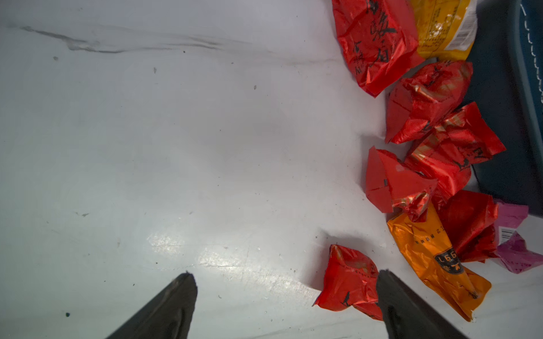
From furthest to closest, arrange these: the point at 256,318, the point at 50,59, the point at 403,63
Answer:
the point at 256,318
the point at 403,63
the point at 50,59

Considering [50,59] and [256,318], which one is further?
[256,318]

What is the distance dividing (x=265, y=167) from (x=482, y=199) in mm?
205

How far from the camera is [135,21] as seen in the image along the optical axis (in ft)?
0.431

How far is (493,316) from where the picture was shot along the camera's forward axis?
284mm

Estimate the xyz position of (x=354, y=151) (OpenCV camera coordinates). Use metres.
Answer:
(0.082, -0.017, 0.188)

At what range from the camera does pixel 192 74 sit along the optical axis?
14.4cm

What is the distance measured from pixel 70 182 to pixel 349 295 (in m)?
0.226

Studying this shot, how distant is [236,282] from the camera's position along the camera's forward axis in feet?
0.561

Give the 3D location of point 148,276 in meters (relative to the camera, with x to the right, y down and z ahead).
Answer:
(-0.096, 0.078, 0.152)

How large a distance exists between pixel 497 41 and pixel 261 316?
302 millimetres

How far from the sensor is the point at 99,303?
0.145 meters

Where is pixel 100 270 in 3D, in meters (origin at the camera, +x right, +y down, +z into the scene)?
(-0.125, 0.069, 0.143)

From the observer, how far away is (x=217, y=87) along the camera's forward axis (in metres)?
0.149

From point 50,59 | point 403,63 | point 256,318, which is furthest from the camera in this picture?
point 256,318

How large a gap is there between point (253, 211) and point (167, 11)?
6.04 inches

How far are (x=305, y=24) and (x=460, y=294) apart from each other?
11.48 inches

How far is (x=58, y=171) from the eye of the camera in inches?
5.11

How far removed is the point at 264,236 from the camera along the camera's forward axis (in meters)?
0.173

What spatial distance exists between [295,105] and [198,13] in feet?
0.316

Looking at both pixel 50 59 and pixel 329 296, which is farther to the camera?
pixel 329 296

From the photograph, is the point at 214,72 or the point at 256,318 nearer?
the point at 214,72

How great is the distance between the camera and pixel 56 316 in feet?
0.454
